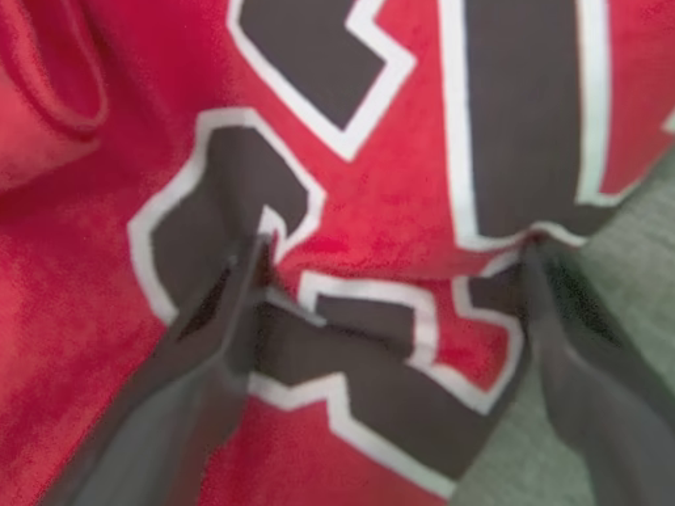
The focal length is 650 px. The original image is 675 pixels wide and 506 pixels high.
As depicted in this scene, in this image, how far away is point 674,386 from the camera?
85mm

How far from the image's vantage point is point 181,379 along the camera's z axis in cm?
8.0

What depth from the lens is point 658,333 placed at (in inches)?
3.33

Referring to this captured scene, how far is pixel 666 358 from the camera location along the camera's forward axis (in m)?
0.09

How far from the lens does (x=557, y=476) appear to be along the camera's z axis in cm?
9.4
